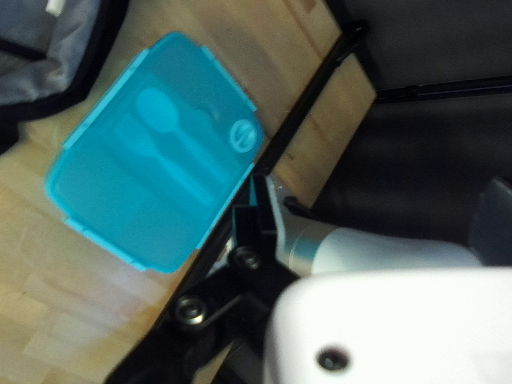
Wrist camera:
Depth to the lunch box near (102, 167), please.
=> 371 millimeters, roughly.
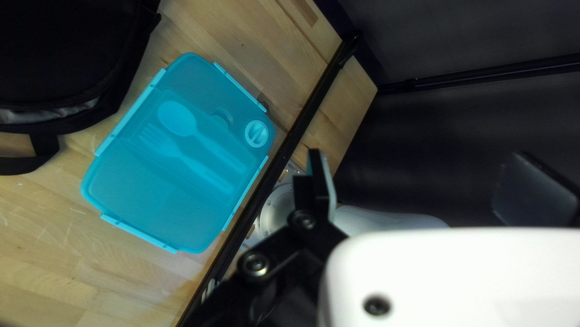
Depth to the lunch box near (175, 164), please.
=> 404 millimeters, roughly.
